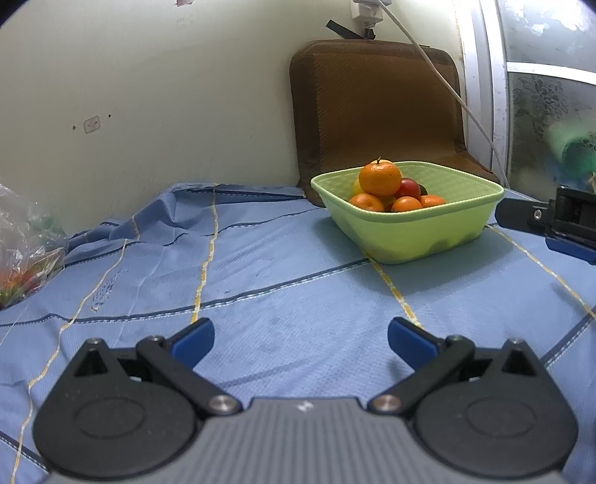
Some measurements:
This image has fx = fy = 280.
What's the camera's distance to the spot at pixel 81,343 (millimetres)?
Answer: Depth: 183 millimetres.
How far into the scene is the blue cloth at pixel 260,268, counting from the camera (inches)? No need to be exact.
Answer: The blue cloth at pixel 260,268 sits about 10 inches away.
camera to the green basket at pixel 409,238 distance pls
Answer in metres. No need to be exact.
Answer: Roughly 0.21 metres from the viewpoint.
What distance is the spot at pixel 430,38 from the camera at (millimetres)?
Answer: I'd say 402 millimetres.
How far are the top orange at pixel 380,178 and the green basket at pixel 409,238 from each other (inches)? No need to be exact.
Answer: Close to 3 inches.
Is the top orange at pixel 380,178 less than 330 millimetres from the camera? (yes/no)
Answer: Yes.
